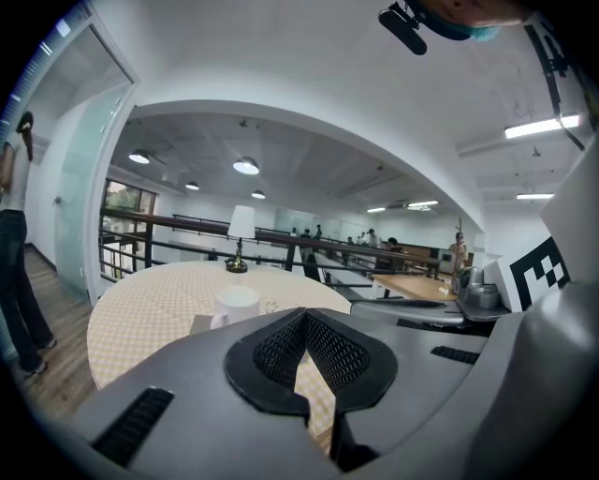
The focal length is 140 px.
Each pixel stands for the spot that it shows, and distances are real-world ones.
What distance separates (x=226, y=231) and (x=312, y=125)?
49.76 inches

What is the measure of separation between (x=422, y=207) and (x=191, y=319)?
6145 millimetres

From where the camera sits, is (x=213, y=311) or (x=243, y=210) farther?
(x=243, y=210)

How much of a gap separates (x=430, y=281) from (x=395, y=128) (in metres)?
1.88

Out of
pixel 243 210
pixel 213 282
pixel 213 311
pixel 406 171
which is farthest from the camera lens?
pixel 406 171

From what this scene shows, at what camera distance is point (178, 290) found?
397mm

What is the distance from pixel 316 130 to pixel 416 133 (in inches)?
65.26

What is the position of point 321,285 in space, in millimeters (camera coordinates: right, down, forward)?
(105, 274, 798)

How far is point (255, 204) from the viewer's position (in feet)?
18.57

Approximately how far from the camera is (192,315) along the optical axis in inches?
12.14

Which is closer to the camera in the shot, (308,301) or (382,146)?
(308,301)

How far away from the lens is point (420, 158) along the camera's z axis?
144.9 centimetres

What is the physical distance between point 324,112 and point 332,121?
12.1 centimetres

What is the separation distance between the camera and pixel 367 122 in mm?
1206

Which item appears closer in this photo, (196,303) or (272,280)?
(196,303)

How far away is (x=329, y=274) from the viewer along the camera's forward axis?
5.19 m

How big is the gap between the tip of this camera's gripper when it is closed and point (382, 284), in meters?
1.25

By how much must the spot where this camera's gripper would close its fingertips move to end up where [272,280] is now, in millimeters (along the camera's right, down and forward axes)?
(-174, 173, 623)

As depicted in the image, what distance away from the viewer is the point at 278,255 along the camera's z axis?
6195 millimetres

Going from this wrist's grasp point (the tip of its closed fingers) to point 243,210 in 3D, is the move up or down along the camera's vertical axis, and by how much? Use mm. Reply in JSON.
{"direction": "up", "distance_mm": 206}

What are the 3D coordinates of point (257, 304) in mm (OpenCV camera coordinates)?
(-81, 116, 231)

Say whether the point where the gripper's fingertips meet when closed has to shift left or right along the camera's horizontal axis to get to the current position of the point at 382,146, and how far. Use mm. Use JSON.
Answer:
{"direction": "right", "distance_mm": 845}

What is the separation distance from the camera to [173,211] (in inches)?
177.48

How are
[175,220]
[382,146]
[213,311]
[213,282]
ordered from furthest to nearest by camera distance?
[382,146]
[175,220]
[213,282]
[213,311]

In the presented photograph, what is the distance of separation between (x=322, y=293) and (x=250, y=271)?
43.8 centimetres

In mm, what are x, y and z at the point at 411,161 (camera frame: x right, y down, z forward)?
(1354, -970, 1383)

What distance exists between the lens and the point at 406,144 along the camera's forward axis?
137.3 cm
